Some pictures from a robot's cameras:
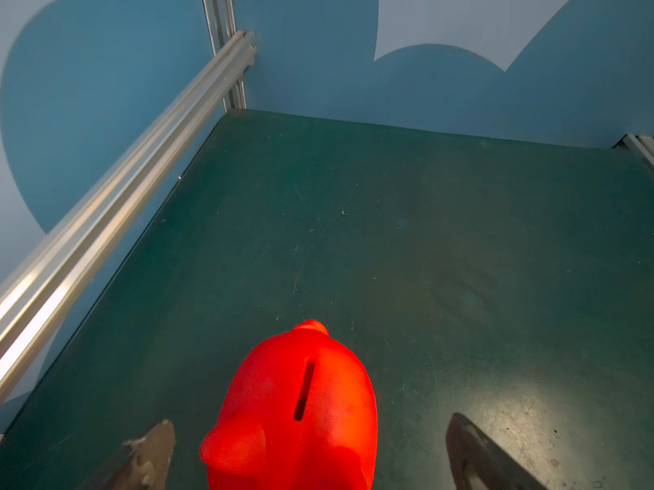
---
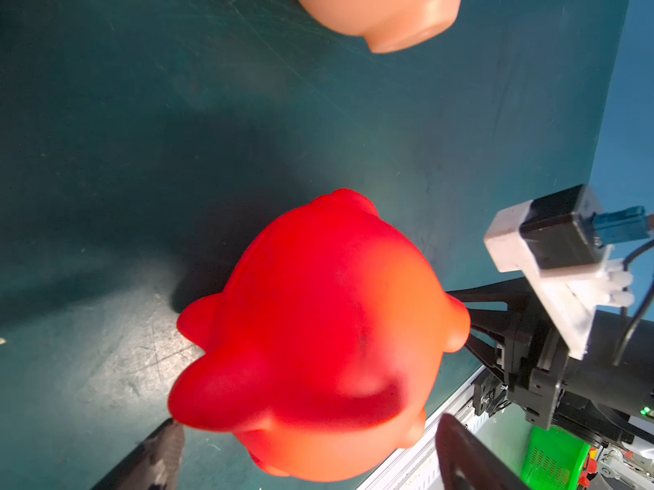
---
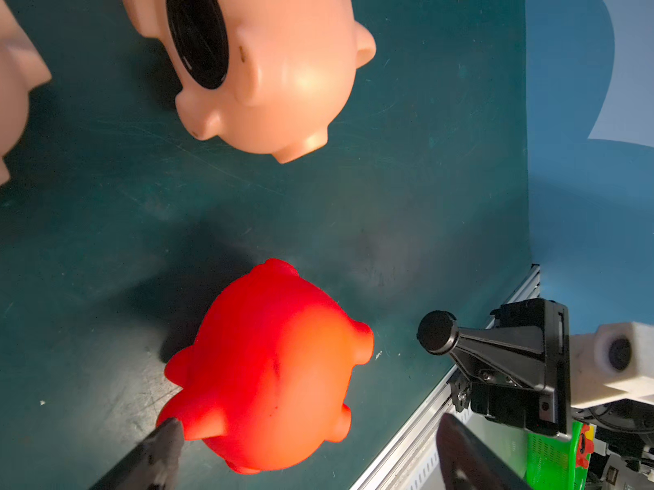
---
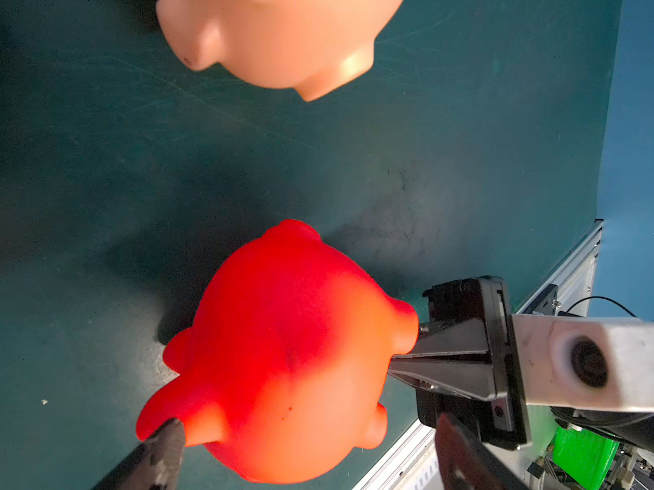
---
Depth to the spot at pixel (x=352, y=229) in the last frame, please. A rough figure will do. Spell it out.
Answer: twenty-three centimetres
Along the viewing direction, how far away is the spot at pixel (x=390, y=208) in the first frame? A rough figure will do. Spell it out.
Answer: thirty-six centimetres
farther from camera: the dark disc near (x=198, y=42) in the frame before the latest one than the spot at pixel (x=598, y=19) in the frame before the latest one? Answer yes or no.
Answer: no
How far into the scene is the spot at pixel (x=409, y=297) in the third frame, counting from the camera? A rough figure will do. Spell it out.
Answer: thirty-seven centimetres
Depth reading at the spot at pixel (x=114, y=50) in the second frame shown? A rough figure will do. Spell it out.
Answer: eleven centimetres
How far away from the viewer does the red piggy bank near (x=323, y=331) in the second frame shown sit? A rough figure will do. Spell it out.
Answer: nine centimetres
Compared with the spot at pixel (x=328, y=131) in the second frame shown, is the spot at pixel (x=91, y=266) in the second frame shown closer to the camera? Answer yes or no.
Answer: yes
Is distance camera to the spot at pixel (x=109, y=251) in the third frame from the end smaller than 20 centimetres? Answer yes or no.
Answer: yes
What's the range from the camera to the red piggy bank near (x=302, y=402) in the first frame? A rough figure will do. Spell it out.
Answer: fourteen centimetres
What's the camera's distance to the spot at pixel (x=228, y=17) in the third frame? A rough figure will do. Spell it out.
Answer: eleven centimetres
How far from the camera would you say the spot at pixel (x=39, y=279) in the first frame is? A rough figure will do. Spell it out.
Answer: twenty-one centimetres
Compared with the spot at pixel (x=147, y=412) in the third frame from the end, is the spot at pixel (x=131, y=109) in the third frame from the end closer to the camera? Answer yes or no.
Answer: yes
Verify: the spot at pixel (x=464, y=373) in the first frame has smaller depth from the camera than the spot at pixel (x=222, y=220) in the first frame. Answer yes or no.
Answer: yes
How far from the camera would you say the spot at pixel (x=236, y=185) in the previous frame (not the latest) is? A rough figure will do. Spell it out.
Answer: twenty-one centimetres
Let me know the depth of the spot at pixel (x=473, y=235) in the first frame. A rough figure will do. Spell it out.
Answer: thirty-four centimetres
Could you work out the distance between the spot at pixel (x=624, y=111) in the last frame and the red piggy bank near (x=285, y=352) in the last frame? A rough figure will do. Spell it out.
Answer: sixty-five centimetres
